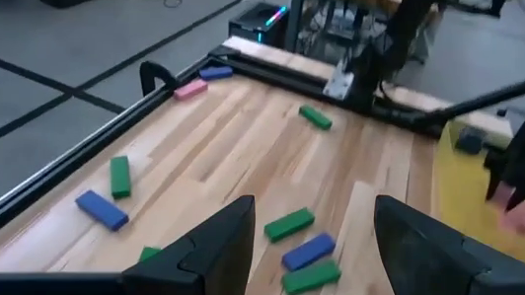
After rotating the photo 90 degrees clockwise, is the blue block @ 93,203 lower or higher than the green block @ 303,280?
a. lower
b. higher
b. higher
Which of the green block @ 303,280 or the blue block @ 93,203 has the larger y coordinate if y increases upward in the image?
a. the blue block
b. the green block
a. the blue block
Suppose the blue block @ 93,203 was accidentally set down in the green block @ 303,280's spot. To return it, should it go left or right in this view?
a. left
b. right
a. left
